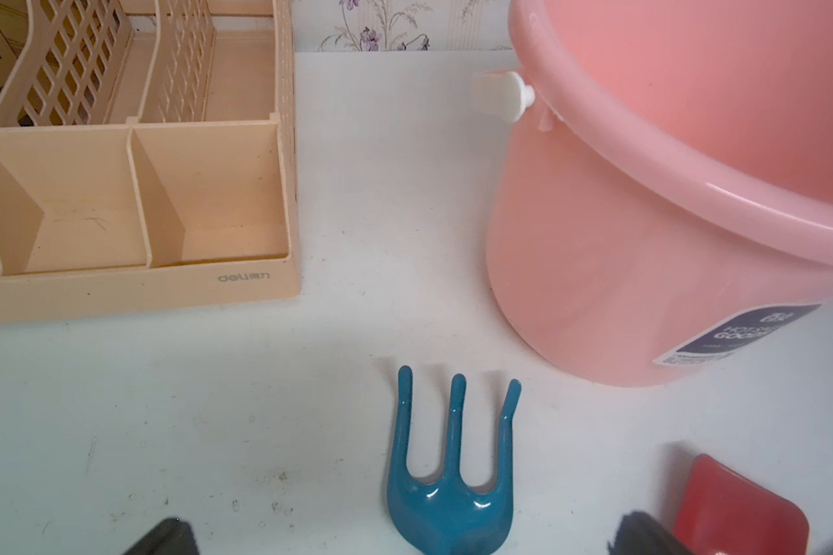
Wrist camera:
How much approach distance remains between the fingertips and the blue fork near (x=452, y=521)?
about 9.6 centimetres
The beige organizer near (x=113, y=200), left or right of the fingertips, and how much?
left: 19.2 centimetres
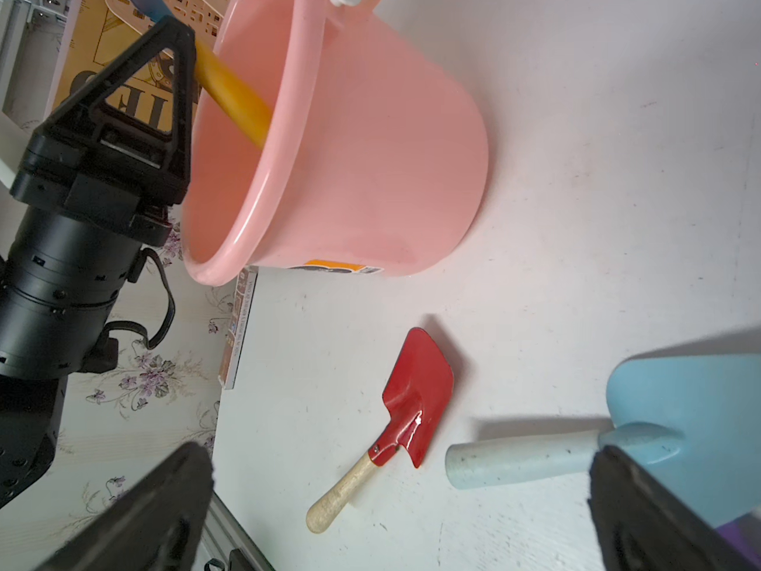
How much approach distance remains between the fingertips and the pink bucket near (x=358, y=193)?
about 15.8 centimetres
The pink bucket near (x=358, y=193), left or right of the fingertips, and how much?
left: 2.1 centimetres
